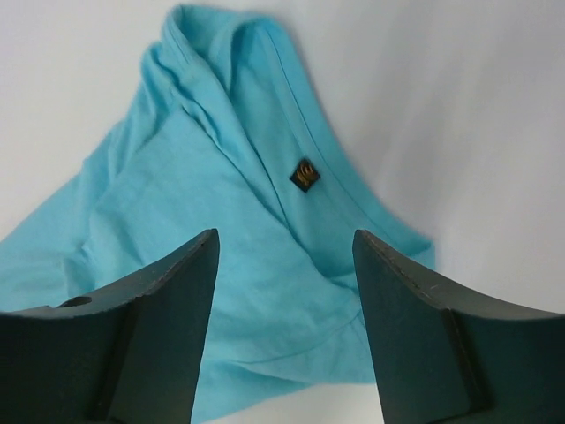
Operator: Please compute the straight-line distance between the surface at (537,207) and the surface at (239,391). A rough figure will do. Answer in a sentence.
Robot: I'd say 0.24 m.
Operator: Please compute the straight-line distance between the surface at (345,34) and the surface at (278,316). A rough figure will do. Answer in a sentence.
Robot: I'd say 0.20 m.
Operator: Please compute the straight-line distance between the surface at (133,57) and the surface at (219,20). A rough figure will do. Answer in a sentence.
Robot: I'd say 0.09 m.
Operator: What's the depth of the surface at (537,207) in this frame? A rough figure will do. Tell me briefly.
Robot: Maybe 0.20 m.
